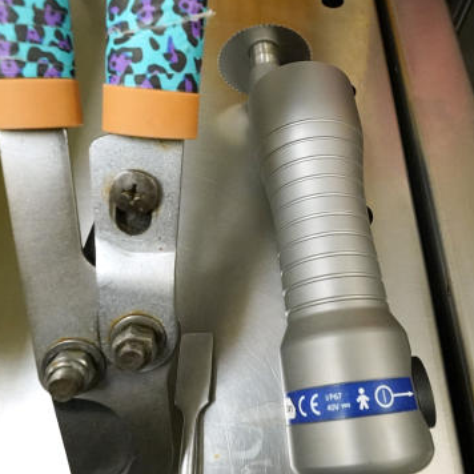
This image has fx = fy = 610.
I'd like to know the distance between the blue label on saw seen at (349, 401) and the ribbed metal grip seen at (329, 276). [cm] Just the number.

5.2

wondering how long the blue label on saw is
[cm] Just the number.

5.0

